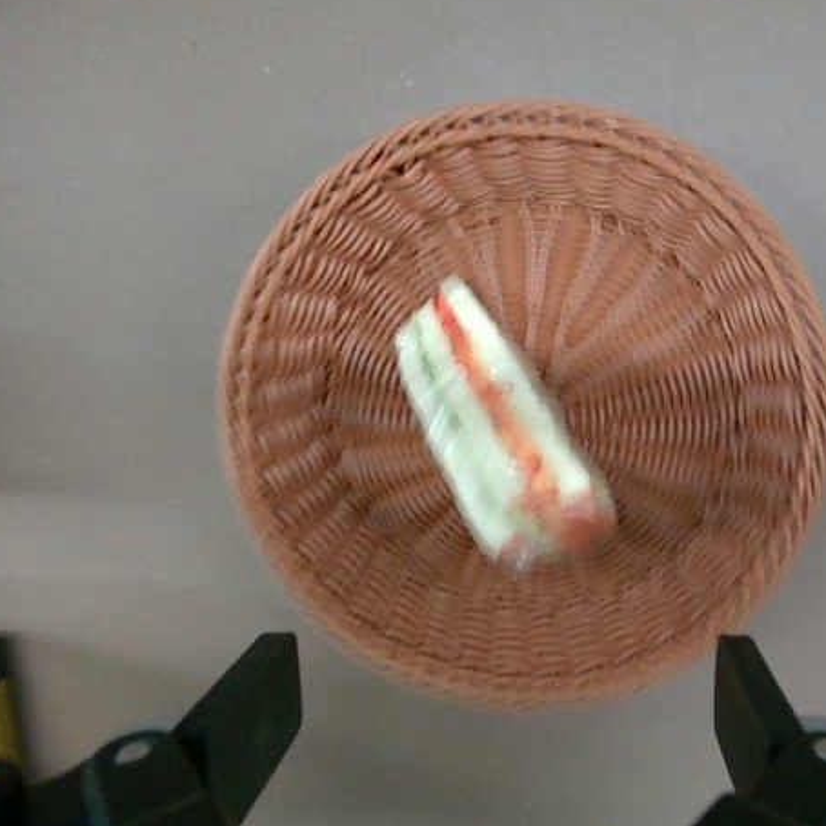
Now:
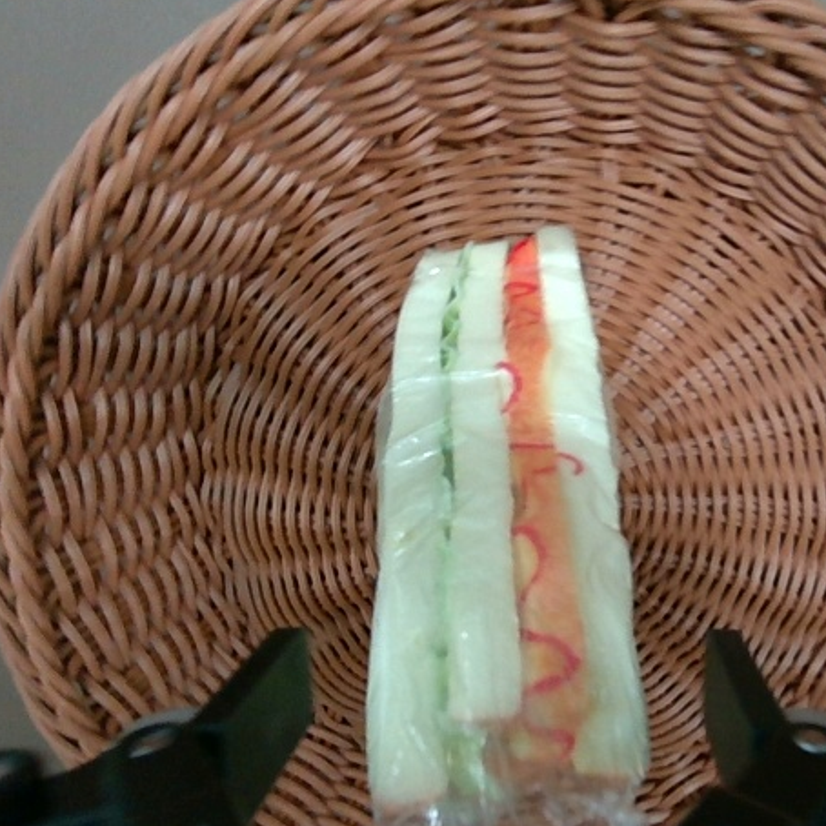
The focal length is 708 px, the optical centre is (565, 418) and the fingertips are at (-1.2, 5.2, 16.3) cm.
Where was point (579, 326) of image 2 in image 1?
[480, 324]
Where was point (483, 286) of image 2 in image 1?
[431, 330]
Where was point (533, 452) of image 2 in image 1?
[488, 391]
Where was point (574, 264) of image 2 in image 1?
[465, 293]
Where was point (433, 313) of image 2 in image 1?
[415, 360]
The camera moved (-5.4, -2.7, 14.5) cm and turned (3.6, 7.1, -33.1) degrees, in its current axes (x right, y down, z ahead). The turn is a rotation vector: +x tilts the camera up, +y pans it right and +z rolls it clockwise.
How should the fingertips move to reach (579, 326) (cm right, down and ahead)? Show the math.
Match in image 1: (480, 324)
Lens distortion: small
Corrected for the turn = (480, 324) rotated by (-3.6, -7.1, 33.1) degrees = (449, 309)
Shift in x = 449 − 579 = -130 px
Pixels from centre = 449 − 565 = -116 px
Depth = (focal length × move right − pixels from centre × move ahead) ÷ shift = (708 × (-5.4) − (-116) × 14.5) ÷ (-130) = (-3823.2 − (-1682)) ÷ (-130) = -2141.2 ÷ (-130) = 16.5 cm
Right of the camera = (x − centre x) × depth ÷ focal length = (579 − 565) × 16.5 ÷ 708 = 0.3 cm
Down from the camera = (y − centre y) × depth ÷ focal length = (326 − 418) × 16.5 ÷ 708 = -2.1 cm
Offset = (right, down, depth) − fingertips = (0.3, -2.1, 16.5) − (-1.2, 5.2, 16.3) = (1.5, -7.3, 0.2) cm
Is that point where the fingertips would close? no
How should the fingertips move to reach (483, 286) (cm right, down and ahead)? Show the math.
Match in image 1: (431, 330)
Lens distortion: small
Corrected for the turn = (431, 330) rotated by (-3.6, -7.1, 33.1) degrees = (403, 286)
Shift in x = 403 − 483 = -80 px
Pixels from centre = 403 − 565 = -162 px
Depth = (focal length × move right − pixels from centre × move ahead) ÷ shift = (708 × (-5.4) − (-162) × 14.5) ÷ (-80) = (-3823.2 − (-2349)) ÷ (-80) = -1474.2 ÷ (-80) = 18.4 cm
Right of the camera = (x − centre x) × depth ÷ focal length = (483 − 565) × 18.4 ÷ 708 = -2.1 cm
Down from the camera = (y − centre y) × depth ÷ focal length = (286 − 418) × 18.4 ÷ 708 = -3.4 cm
Offset = (right, down, depth) − fingertips = (-2.1, -3.4, 18.4) − (-1.2, 5.2, 16.3) = (-0.9, -8.6, 2.1) cm
Is that point where the fingertips would close? no
